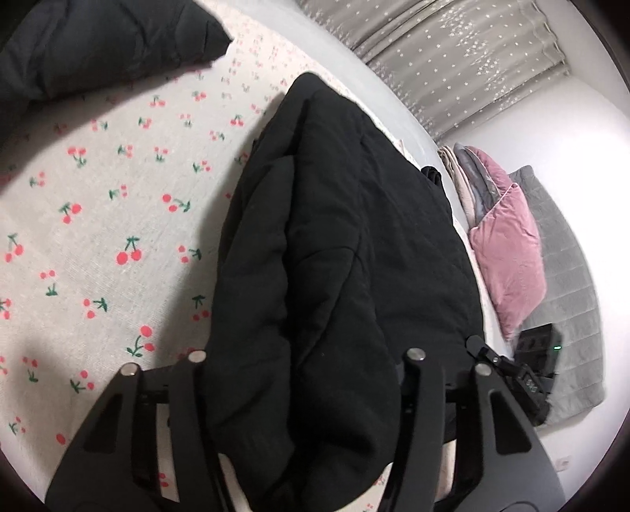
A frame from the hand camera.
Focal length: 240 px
From the viewpoint of this photo, the spot at 365,97 is 55 cm away.
Between the spot at 291,73 and the spot at 202,103, the distance is 23 cm.
From the lens, the spot at 169,277 is about 11 cm away.
